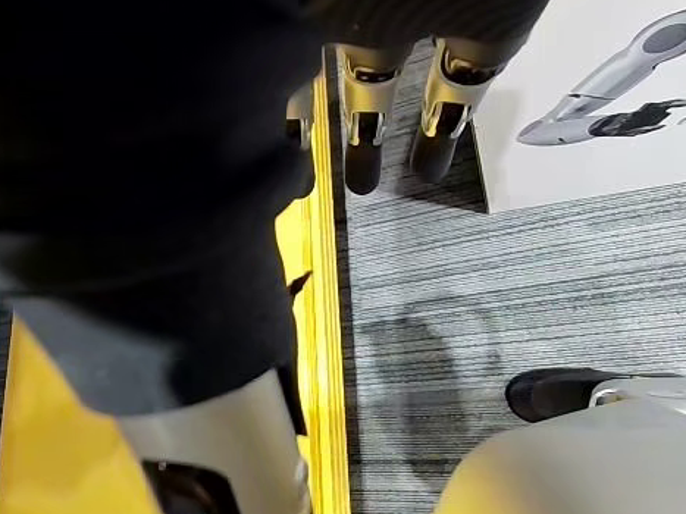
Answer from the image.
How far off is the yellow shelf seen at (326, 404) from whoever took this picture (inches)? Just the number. 16.7
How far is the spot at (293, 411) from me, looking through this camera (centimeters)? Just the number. 7.8
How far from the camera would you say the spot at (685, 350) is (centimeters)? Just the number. 47.9
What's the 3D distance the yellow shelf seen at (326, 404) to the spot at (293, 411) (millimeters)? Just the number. 364
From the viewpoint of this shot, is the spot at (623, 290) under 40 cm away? Nope.
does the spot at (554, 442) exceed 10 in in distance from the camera Nope.
